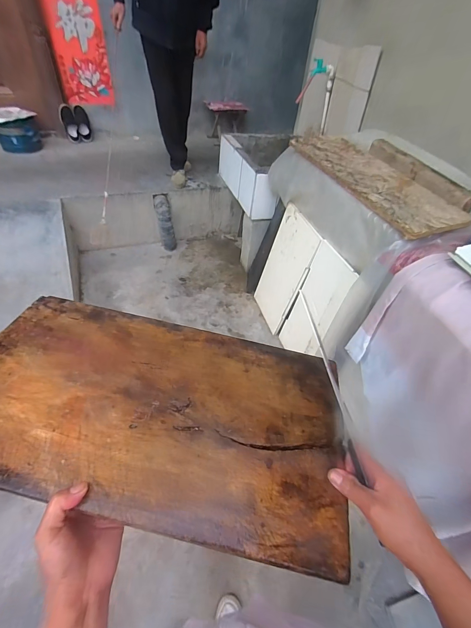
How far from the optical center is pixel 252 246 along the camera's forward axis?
6.123ft

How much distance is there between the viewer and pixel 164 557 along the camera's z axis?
1.017 metres

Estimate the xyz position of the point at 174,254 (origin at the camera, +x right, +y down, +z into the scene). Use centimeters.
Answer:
(-43.6, -42.6, 214.9)

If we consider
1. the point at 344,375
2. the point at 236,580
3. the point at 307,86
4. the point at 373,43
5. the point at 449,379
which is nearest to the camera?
the point at 449,379

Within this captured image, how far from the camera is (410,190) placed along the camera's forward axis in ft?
3.394

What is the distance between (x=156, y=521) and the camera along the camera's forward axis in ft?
1.006

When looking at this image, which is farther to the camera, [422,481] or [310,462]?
[422,481]

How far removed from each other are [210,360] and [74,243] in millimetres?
1901

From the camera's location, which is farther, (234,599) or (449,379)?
(234,599)

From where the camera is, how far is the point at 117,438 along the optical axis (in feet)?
1.178

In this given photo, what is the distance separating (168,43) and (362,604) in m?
2.668

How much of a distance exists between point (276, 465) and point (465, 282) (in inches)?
28.44

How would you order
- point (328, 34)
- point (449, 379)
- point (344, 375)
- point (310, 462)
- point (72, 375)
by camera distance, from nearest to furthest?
point (310, 462), point (72, 375), point (449, 379), point (344, 375), point (328, 34)

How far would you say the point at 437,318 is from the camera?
0.798 m

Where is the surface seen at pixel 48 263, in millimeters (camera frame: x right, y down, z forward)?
(-1010, -275, 1620)

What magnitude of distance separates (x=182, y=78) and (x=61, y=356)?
2.016 meters

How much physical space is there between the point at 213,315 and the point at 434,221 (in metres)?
1.164

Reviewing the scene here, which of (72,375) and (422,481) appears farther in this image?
(422,481)

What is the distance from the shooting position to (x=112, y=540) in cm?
32.4

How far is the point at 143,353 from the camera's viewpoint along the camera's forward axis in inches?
17.61

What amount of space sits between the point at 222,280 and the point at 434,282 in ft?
4.348

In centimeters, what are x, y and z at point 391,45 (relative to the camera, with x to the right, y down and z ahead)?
(68.6, -117.9, 131.8)

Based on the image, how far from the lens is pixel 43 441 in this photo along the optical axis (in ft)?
1.139
